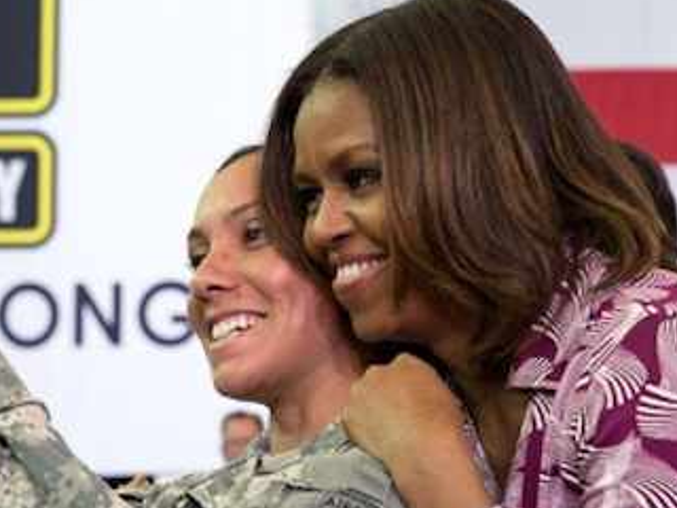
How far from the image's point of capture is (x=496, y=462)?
1.78 m

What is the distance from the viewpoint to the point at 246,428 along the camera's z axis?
28.4 ft

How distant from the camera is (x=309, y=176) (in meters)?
1.77

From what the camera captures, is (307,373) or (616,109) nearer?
(307,373)

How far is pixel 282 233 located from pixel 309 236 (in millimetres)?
77

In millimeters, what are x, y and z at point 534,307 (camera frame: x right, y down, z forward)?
(133, 37, 1673)

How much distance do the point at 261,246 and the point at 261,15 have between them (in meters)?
7.76

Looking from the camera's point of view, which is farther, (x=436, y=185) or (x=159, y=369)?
(x=159, y=369)

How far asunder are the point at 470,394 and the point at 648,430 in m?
0.25

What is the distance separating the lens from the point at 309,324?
5.94 ft

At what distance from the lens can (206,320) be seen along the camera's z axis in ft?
5.99

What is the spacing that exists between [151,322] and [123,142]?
27.8 inches

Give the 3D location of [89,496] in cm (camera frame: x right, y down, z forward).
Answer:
(-16, 15, 155)

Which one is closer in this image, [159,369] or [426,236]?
[426,236]

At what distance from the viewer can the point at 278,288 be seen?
1.80m

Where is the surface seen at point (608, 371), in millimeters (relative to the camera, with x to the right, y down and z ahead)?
(175, 76, 1597)

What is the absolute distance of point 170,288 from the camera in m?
9.44

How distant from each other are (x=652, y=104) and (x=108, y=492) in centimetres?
780

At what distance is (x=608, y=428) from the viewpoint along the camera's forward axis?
159 centimetres

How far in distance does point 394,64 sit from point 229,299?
224 millimetres

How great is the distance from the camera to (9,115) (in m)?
9.52
